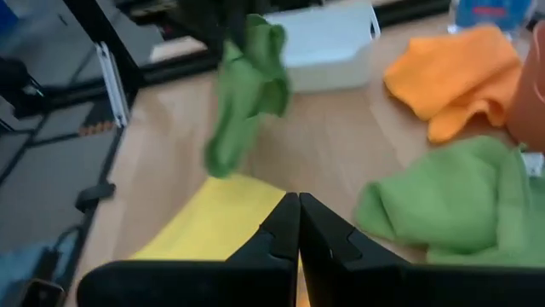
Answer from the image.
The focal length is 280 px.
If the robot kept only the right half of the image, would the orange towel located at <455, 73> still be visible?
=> yes
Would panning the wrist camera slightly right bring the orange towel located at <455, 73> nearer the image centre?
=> yes
